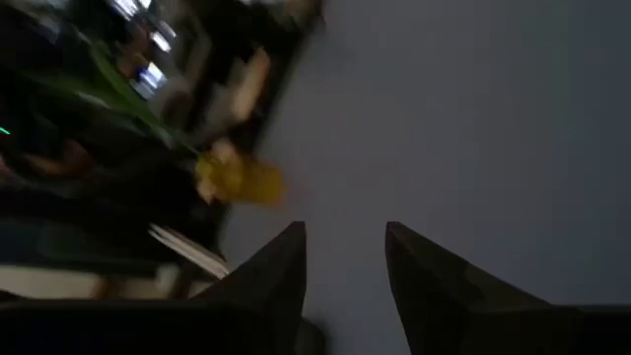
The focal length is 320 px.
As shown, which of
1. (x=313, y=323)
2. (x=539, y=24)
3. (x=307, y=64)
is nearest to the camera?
(x=539, y=24)

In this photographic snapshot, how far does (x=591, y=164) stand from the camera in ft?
0.61

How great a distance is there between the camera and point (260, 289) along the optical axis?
61 mm

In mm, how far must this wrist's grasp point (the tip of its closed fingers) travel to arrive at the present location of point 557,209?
160

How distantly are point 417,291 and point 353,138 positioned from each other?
0.958 ft

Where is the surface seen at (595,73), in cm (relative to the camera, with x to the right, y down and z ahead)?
(17.2, -6.5, 19.6)

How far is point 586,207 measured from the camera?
183mm

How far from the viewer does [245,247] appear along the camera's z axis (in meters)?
0.50

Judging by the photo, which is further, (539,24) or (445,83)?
(445,83)

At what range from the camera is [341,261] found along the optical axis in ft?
1.07

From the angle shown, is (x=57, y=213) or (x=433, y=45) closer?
(x=433, y=45)

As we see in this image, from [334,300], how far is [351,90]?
0.784ft

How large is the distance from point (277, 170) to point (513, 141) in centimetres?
32.0

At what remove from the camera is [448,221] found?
247 mm

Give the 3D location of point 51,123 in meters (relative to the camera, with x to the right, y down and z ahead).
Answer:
(-0.289, -0.059, 0.343)

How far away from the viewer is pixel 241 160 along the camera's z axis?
438 mm

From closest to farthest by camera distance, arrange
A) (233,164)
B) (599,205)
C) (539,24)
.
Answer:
(599,205), (539,24), (233,164)

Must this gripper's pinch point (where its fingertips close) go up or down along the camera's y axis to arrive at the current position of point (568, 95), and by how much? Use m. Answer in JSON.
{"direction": "up", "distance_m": 0.072}

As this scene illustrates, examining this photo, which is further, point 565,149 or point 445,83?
point 445,83

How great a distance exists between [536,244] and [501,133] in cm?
8.1

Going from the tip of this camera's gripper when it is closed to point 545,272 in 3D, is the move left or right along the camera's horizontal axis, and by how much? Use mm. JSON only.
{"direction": "right", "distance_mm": 126}

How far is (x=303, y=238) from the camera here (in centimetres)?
9.2

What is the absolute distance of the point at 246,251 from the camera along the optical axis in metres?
0.49

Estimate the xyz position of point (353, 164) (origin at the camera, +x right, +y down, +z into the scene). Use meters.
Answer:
(0.038, -0.016, 0.351)

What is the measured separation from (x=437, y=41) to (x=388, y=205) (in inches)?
6.37

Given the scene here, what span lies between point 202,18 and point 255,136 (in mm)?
196

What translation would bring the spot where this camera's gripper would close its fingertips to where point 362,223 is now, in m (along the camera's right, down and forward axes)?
(0.033, 0.026, 0.208)
